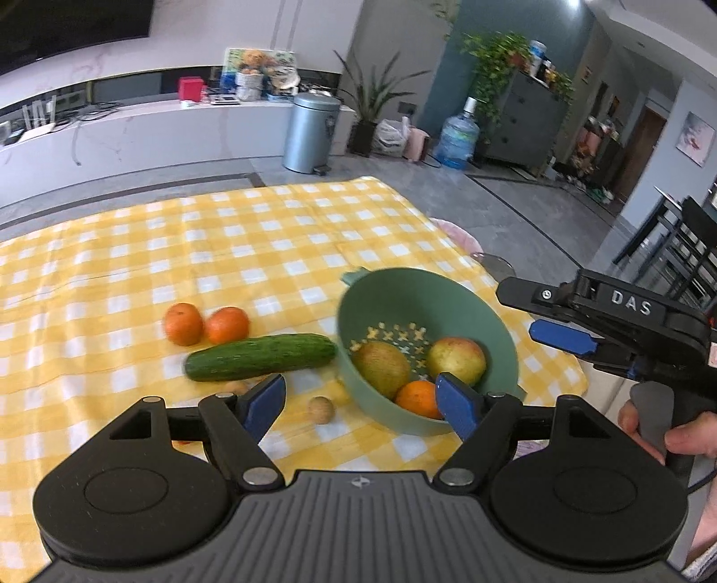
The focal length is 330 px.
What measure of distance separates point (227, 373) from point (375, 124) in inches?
78.47

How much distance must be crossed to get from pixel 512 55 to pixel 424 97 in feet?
2.751

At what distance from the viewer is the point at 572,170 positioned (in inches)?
138.26

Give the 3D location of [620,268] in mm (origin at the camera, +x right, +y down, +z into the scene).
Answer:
(2016, -241, 2015)

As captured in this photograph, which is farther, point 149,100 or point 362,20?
point 362,20

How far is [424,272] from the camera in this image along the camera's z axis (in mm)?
383

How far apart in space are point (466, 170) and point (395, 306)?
7.750ft

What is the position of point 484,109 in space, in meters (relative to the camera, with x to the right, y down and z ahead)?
(0.972, -1.491, 2.196)

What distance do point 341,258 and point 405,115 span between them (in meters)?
2.126

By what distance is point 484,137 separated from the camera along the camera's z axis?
2.352 metres

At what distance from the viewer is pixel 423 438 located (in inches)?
12.35

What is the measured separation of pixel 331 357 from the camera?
1.121 ft

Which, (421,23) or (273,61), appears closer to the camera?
(273,61)

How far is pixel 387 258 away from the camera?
52.3 centimetres

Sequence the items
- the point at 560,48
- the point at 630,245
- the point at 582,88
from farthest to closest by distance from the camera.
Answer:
the point at 582,88 → the point at 560,48 → the point at 630,245

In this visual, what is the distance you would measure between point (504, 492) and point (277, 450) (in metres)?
0.260

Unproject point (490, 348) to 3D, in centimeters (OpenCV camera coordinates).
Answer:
(14.8, 5.5, 35.9)

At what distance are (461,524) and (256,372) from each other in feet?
0.932

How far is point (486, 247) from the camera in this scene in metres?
1.528

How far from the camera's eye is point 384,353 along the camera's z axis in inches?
11.96

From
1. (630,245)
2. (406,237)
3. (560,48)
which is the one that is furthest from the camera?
(560,48)

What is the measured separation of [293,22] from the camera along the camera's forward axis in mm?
1338

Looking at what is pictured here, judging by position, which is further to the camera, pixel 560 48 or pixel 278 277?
pixel 560 48
